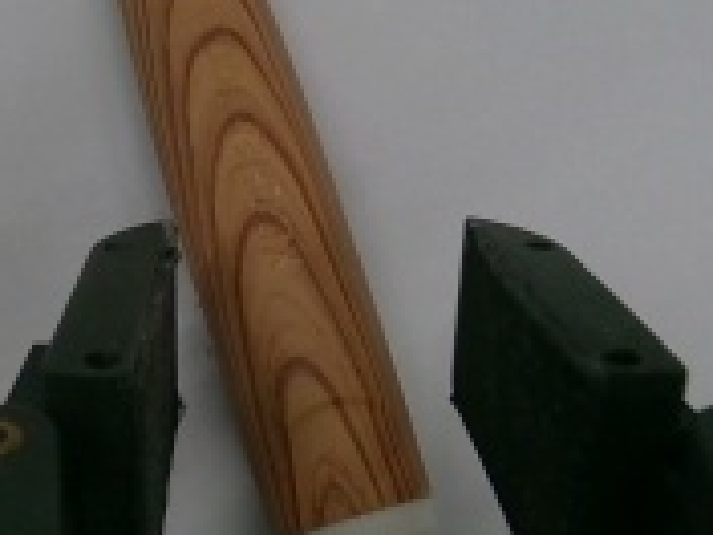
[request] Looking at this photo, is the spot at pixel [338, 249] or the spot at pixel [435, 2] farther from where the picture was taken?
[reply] The spot at pixel [435, 2]
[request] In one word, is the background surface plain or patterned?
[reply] Plain
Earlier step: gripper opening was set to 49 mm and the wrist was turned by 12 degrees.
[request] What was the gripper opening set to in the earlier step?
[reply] 49 mm
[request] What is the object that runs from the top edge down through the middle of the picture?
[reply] A wooden handle or strip
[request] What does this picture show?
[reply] A long piece of wood with dark, arching grain and a pale end lies on a plain light surface between two dark gripper jaws.
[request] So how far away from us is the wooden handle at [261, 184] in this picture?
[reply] Approx. 119 millimetres
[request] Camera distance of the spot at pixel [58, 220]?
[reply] Approx. 132 millimetres
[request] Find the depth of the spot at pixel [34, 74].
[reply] Approx. 138 millimetres
